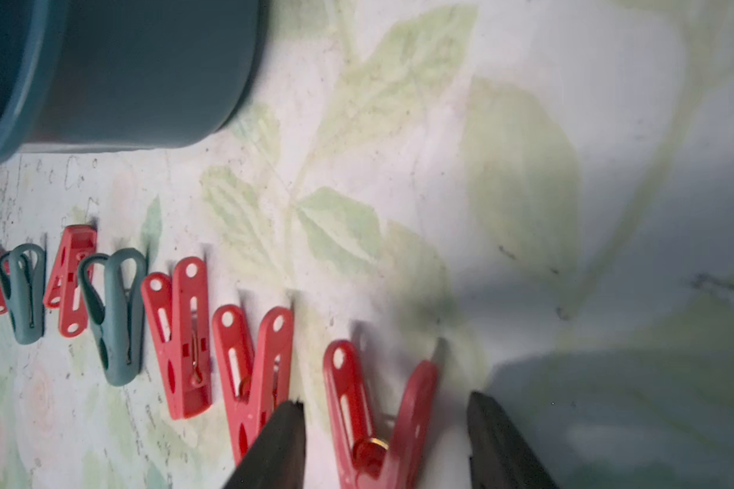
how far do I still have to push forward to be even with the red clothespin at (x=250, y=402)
Around 21 mm to go.
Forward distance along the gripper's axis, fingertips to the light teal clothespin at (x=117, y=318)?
70 mm forward.
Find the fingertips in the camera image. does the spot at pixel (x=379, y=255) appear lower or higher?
In the camera image, the spot at pixel (x=379, y=255) appears higher than the fingertips.
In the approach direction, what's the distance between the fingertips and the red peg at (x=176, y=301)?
54 mm from the fingertips.
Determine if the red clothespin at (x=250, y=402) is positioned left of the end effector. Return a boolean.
True
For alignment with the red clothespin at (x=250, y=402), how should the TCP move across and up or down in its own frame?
The gripper should go 41 mm left and 25 mm down.
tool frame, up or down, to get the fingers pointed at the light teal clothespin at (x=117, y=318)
You'd move down.
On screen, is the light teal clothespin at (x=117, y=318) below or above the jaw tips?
The light teal clothespin at (x=117, y=318) appears above the jaw tips in the frame.
